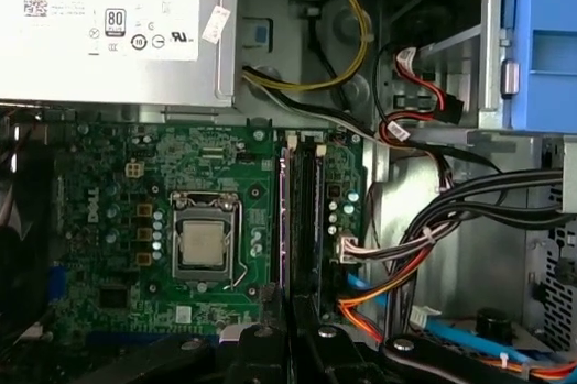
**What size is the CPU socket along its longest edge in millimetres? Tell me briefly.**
I'd put the CPU socket at 65 mm.

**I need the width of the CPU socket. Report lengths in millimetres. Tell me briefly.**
Roughly 45 mm.

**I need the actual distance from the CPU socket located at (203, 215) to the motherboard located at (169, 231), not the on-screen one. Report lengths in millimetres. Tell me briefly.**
approx 29 mm

